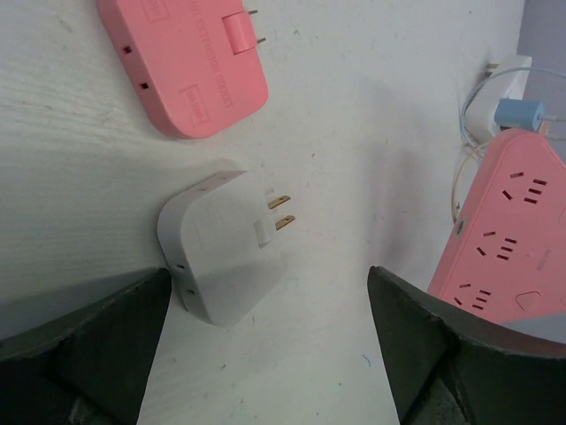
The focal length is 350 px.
How far do you reckon the surface at (365, 278) is from the surface at (379, 373) in centimeters? Digits only.

12.0

How far is the surface at (349, 277) from where the picture was taken in centimeters? Digits only.

27.3

Depth estimate for the surface at (365, 278), please. Measure in centimeters. Digits only.

29.3

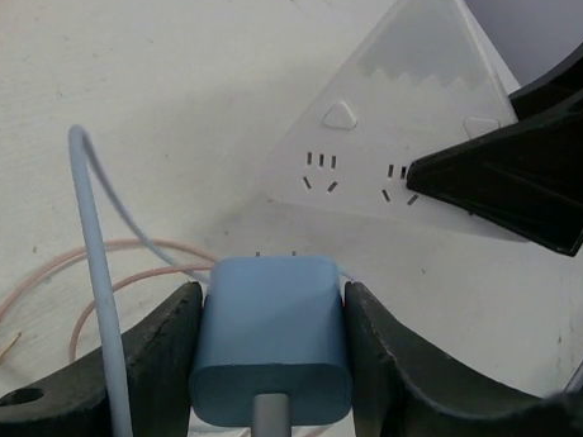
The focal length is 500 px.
How far do you reckon the surface at (281, 118) is from the surface at (517, 375) in centimeters? Digits only.

29.4

How far is the surface at (25, 18) from where the picture was taken in centimeters? Digits only.

32.0

Depth estimate for the surface at (549, 354), please. Measure in centimeters. Digits only.

44.5

